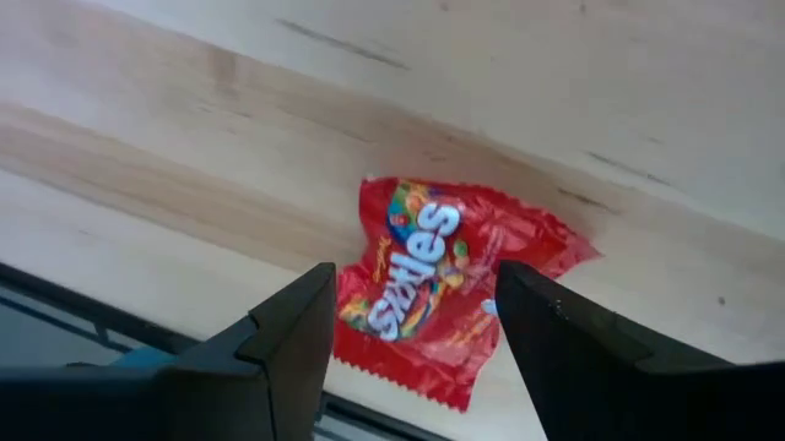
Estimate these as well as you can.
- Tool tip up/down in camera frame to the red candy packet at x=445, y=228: up
